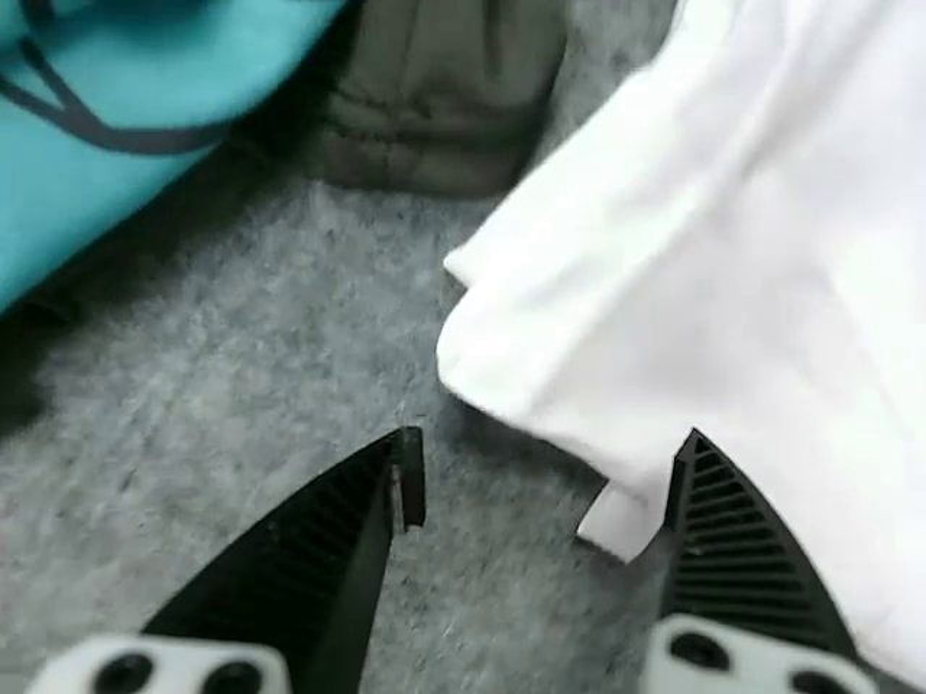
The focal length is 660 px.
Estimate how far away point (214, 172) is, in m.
0.141
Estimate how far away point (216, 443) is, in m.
0.145
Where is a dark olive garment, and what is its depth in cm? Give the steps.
Pixel: (434, 87)
Edge pixels: (324, 99), (547, 99)
Apparent size = 547 - 324 = 223 px
Real size ~ 4.3 cm
Distance from the camera = focal length * real size / apparent size = 660 * 4.3 / 223 = 12.7 cm
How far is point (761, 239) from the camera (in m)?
0.150
